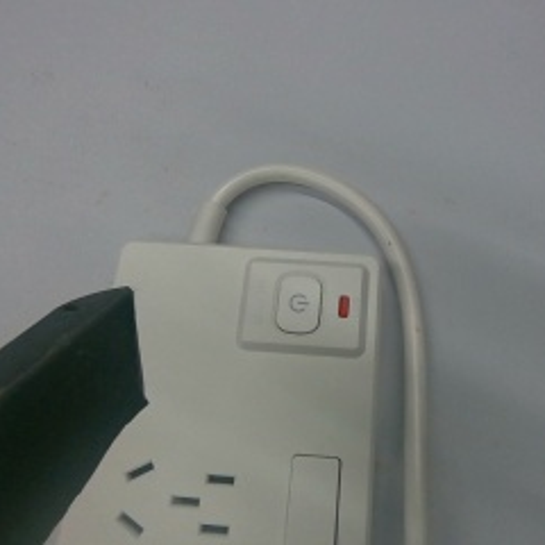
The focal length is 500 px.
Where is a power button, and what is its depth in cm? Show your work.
Location: (298, 287)
Endpoints: (296, 333), (300, 276)
Size in pixels = sqrt((300 - 296)^2 + (333 - 276)^2) = 57 px
True size: about 1.7 cm
Distance from the camera = focal length * true size / size in pixels = 500 * 1.7 / 57 = 14.9 cm
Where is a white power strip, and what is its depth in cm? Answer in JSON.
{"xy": [239, 464], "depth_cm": 13.9}
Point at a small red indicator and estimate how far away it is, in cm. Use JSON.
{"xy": [346, 300], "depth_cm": 15.0}
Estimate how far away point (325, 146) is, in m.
0.198
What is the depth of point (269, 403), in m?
0.143
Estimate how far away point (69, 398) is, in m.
0.070
